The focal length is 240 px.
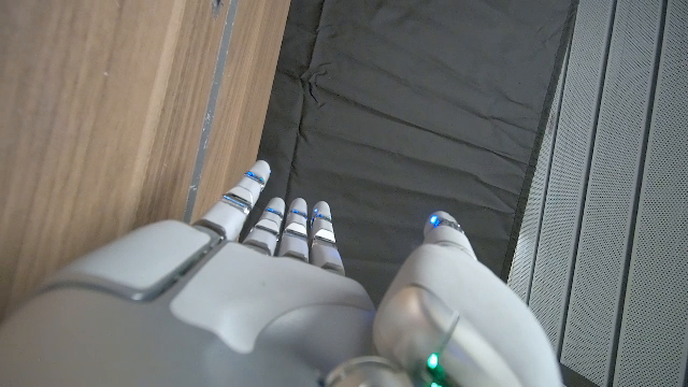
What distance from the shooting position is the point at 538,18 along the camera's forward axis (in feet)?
2.47

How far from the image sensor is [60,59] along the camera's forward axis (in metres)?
0.09

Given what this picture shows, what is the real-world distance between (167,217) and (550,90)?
1.07m

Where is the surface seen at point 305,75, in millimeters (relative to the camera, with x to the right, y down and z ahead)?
(-82, -281, 586)

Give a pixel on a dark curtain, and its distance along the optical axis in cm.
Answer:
(431, 108), 69.2 cm

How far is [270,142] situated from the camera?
0.56 m

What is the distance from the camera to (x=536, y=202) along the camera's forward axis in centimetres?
143.7

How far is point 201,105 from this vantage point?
0.673 feet

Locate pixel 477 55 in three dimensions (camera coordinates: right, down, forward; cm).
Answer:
(41.8, -40.2, 71.9)

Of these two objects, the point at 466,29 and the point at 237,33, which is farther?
the point at 466,29

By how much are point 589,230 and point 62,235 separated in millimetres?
1752

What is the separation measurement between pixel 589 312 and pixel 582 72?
1.19 metres

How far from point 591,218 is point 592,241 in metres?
0.10

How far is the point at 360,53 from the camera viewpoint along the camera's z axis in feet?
2.06

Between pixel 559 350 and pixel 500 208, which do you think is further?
pixel 559 350

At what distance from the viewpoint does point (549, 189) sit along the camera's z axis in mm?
1387

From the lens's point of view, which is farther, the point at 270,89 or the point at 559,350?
the point at 559,350

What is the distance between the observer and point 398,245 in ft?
2.26
